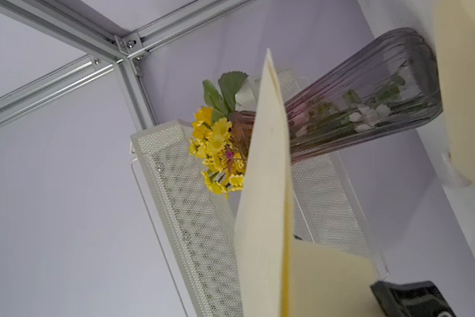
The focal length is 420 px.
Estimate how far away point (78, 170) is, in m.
0.724
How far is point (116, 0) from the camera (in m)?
0.596
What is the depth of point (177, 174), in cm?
58.7
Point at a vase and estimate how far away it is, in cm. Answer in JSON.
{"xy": [374, 97], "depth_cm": 44.1}
